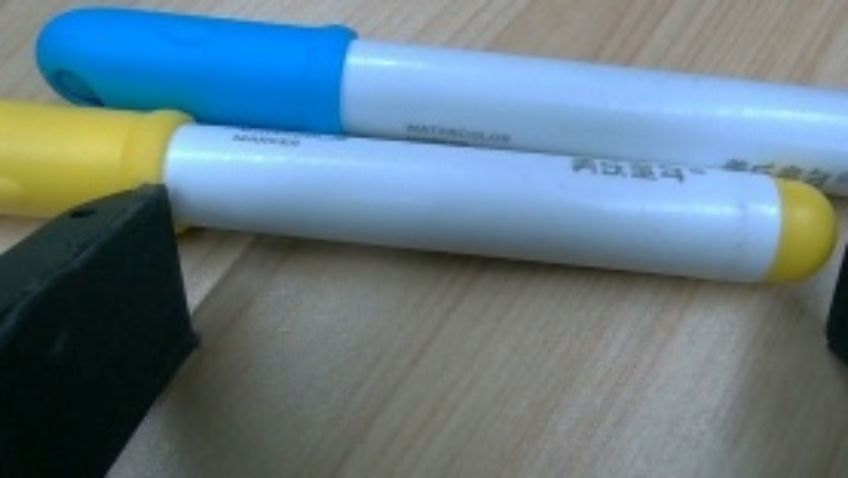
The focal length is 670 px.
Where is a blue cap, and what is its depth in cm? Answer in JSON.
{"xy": [240, 72], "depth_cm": 9.4}
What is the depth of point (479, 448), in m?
0.089
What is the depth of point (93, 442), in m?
0.064
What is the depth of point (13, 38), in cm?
11.4
